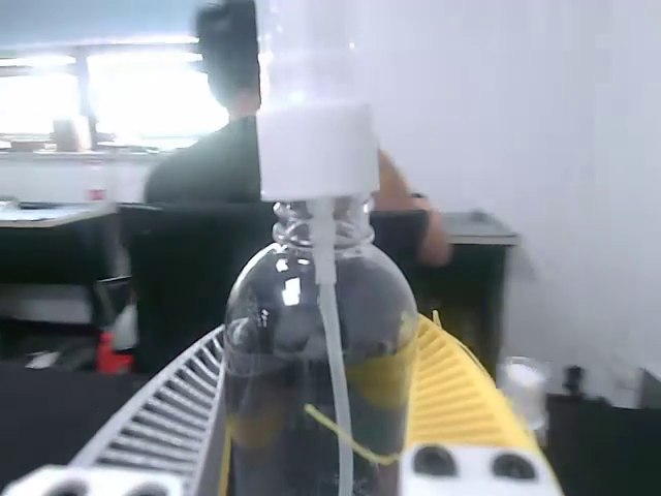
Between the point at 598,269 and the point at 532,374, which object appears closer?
the point at 532,374

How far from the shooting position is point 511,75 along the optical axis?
145.7 cm

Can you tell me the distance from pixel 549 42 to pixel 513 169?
1.258 feet

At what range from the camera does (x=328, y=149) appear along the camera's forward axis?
8.4 centimetres

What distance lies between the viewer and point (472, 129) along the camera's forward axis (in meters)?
1.521

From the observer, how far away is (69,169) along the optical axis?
82.88 inches

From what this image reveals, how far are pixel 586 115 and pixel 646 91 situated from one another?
0.690 ft

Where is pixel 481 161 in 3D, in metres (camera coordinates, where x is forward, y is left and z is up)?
(1.530, -0.530, 0.260)

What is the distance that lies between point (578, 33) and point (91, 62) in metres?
2.038

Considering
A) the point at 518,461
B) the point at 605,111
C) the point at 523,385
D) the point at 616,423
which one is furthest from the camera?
the point at 605,111

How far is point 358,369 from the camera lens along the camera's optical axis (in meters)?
0.090

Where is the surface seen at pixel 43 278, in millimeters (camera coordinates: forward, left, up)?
(1919, 1118, -149)

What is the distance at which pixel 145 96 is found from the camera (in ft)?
7.228

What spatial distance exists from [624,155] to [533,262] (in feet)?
1.362

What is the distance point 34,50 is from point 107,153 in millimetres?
700

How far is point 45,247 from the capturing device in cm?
188.9

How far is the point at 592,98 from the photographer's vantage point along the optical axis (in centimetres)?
139.2

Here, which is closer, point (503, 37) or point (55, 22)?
point (503, 37)

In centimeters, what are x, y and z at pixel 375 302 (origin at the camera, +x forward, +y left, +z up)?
(9.3, -1.1, -1.2)

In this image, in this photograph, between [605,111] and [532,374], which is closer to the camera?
[532,374]

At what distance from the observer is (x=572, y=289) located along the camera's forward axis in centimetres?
149.5

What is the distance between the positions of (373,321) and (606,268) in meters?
1.537

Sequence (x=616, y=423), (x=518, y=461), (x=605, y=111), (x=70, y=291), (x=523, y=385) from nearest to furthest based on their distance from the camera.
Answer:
(x=518, y=461) < (x=523, y=385) < (x=616, y=423) < (x=605, y=111) < (x=70, y=291)
